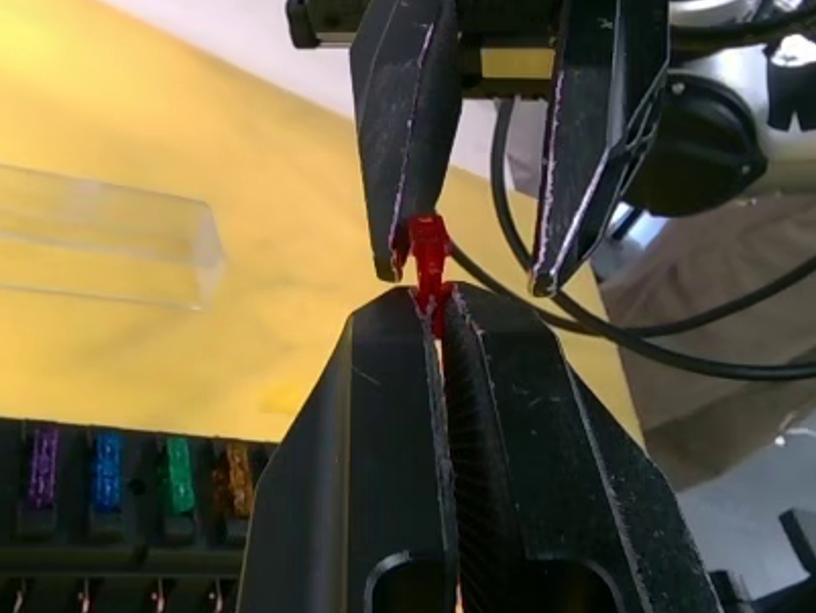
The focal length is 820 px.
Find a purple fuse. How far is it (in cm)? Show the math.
Position in the image: (41, 473)
Edge pixels: (40, 508), (44, 429)
Size in the image = √((44 - 40)² + (508 - 429)²) = 79 px
Physical size ≈ 1.8 cm
Depth = focal length · physical size / size in the image = 820 · 1.8 / 79 = 18.7 cm
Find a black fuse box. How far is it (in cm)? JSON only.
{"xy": [29, 534], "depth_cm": 16.9}
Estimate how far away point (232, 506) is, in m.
0.20
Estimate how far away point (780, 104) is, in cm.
30.3
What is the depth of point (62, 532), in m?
0.17
